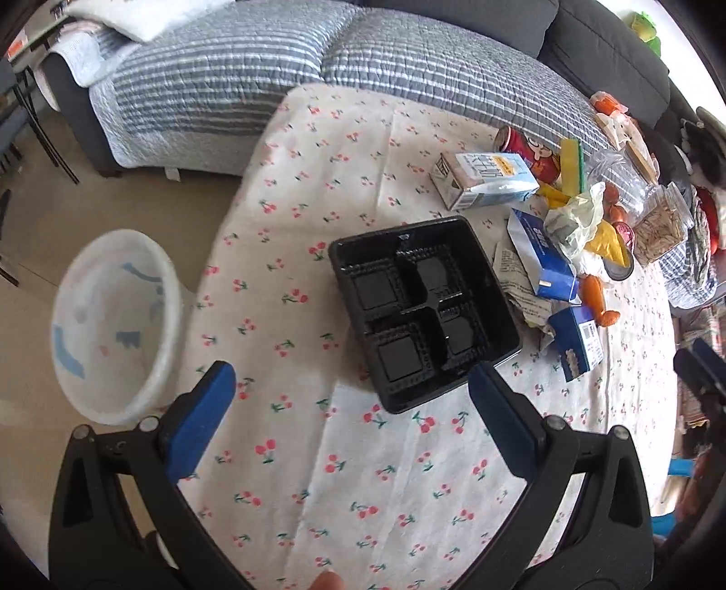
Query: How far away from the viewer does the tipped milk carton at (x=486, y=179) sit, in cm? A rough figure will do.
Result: 21 centimeters
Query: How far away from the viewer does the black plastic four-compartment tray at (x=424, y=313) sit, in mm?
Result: 177 millimeters
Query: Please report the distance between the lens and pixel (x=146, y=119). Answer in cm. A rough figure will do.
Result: 35 centimeters
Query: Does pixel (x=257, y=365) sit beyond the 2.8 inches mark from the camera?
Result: Yes
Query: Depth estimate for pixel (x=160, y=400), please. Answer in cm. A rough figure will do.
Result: 16 centimeters
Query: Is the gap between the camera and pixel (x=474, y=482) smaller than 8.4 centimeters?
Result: No
